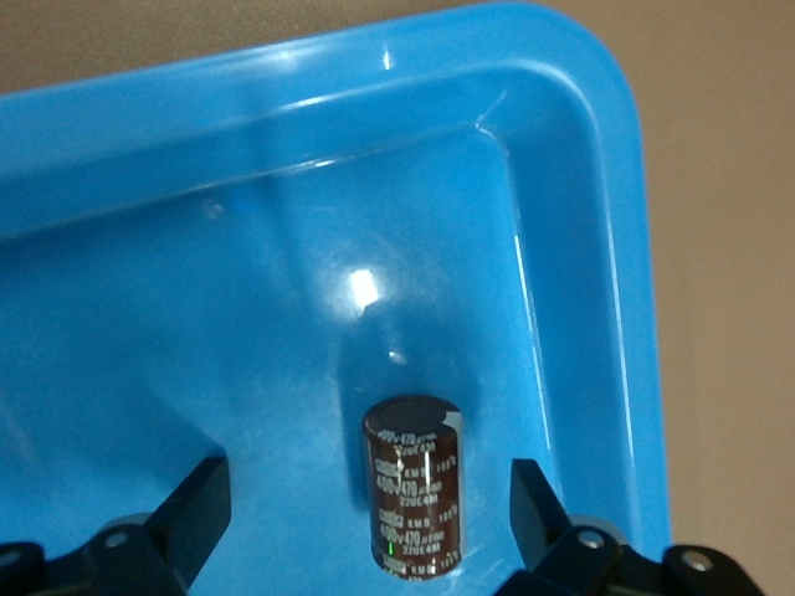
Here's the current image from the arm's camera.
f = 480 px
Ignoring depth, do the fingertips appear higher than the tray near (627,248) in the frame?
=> No
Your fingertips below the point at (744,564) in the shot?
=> No
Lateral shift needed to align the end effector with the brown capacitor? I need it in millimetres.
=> Right 13 millimetres
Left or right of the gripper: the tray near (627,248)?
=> Right
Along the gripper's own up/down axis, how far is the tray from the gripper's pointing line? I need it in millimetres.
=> Up 80 millimetres
